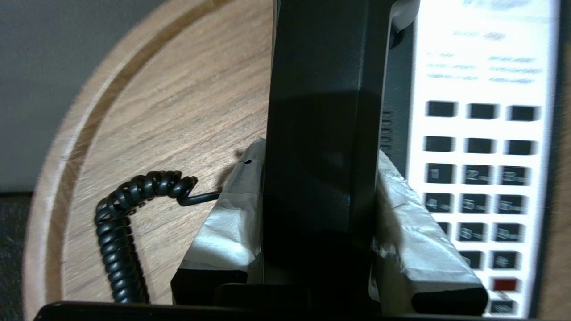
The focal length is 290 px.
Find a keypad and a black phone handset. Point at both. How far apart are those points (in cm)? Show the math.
Keypad: at (482, 178), depth ≈ 15.1 cm
Black phone handset: at (325, 112), depth ≈ 10.1 cm
Offset across the image ≈ 9.3 cm
Depth offset = 15.1 - 10.1 = 5.0 cm
Distance = √(offset across the image² + depth offset²) = √(9.3² + 5.0²) = 10.6 cm
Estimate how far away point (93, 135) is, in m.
0.175
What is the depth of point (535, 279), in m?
0.159
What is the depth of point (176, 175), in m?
0.172
